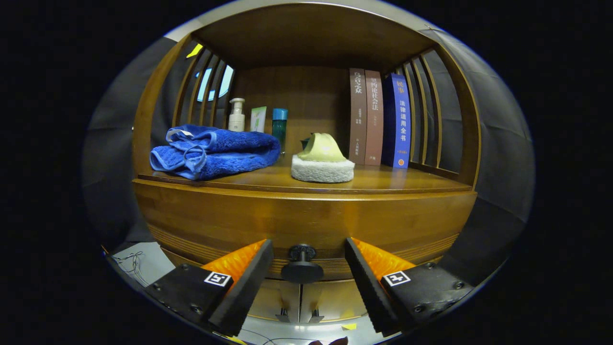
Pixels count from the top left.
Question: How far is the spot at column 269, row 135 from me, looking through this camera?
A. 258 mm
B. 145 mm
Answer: A

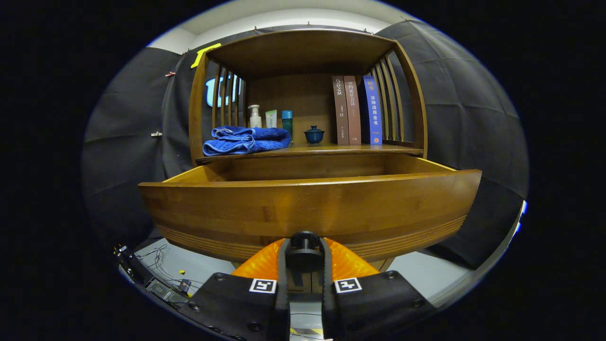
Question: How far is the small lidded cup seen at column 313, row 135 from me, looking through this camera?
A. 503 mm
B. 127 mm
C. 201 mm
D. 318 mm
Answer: A

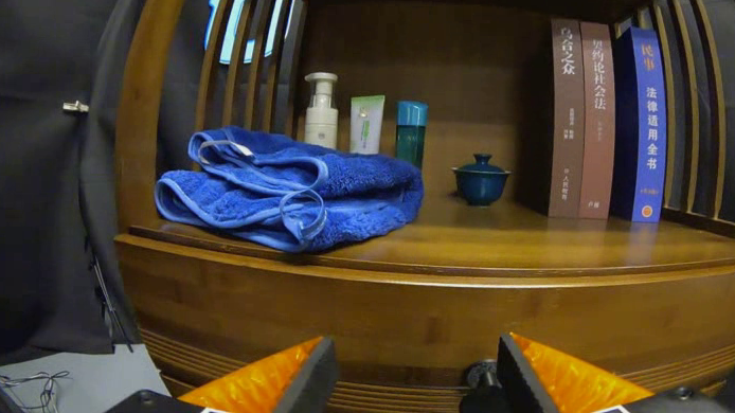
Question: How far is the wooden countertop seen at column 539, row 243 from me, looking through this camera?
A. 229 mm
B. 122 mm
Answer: A

